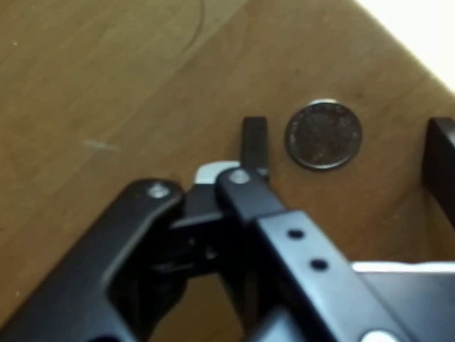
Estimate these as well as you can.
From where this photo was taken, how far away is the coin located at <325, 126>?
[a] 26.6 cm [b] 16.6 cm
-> [b] 16.6 cm
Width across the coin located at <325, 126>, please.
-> 2.4 cm
